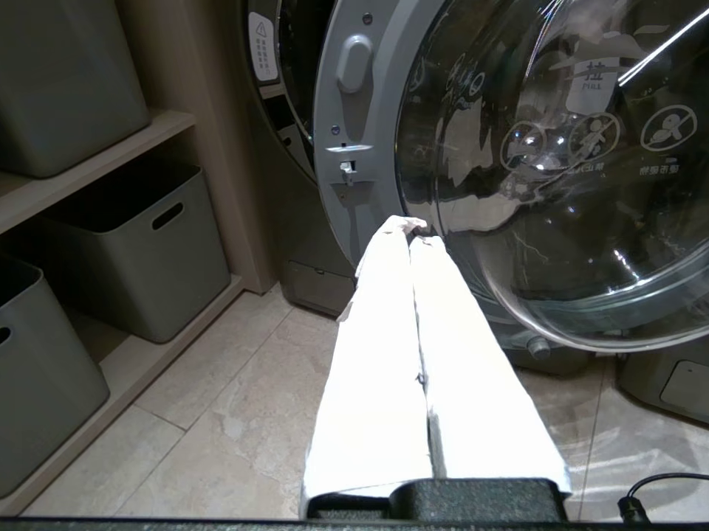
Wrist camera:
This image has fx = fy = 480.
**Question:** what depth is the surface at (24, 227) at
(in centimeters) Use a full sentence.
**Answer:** The z-distance from the camera to the surface at (24, 227) is 99.1 cm.

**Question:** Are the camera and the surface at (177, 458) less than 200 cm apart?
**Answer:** Yep

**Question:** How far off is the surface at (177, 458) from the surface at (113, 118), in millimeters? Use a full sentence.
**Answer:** The actual distance between the surface at (113, 118) and the surface at (177, 458) is close to 627 mm.

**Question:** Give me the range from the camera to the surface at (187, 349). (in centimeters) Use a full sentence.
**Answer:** The camera sees the surface at (187, 349) at a depth of 109.9 cm.

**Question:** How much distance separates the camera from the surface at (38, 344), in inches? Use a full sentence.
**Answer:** Relative to the camera, the surface at (38, 344) sits at a depth of 31.5 in.

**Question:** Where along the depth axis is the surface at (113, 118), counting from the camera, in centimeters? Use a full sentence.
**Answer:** Relative to the camera, the surface at (113, 118) sits at a depth of 84.6 cm.

